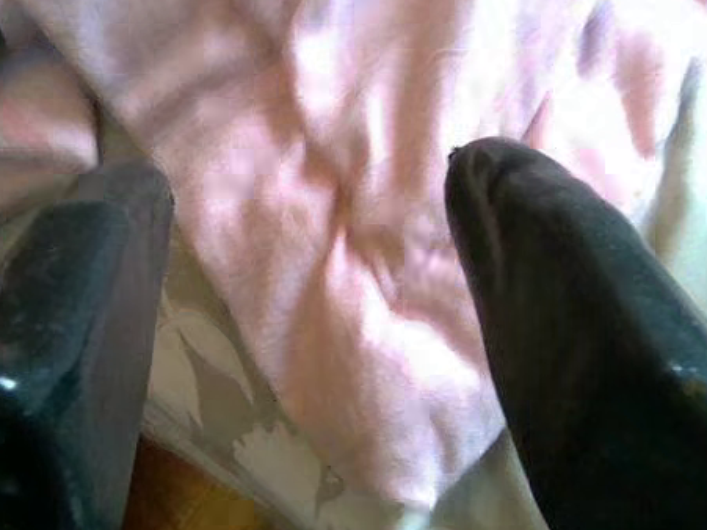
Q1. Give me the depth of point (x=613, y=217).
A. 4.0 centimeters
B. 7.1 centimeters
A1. B

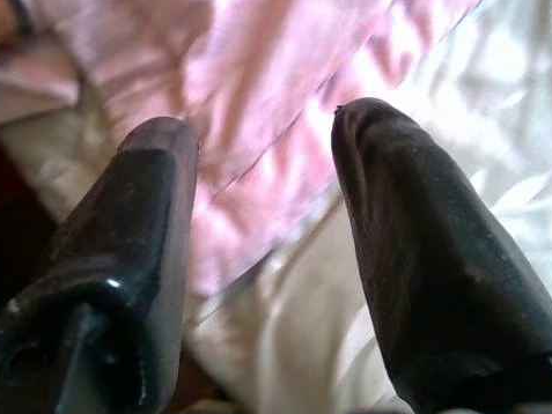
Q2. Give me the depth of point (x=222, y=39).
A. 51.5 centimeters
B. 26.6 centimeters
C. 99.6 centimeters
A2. B

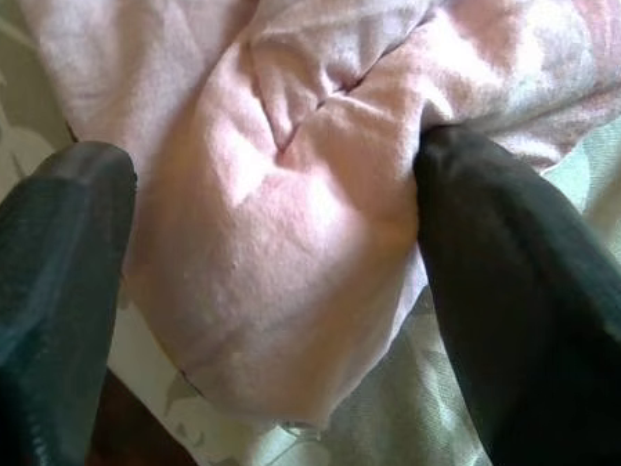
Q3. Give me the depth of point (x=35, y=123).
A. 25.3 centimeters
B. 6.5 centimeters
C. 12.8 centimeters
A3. C

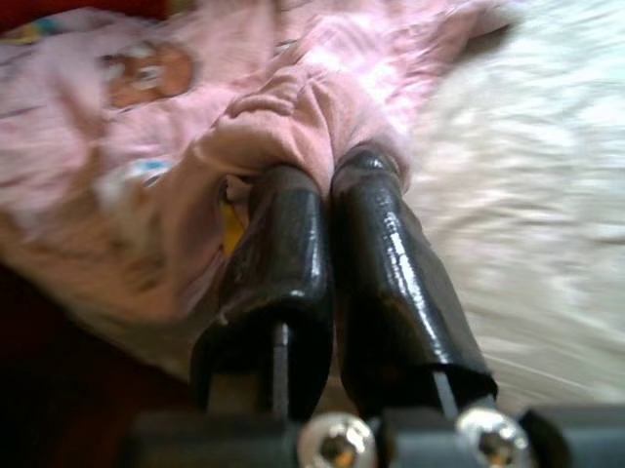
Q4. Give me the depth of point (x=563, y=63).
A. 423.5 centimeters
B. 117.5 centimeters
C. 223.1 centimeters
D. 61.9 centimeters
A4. D

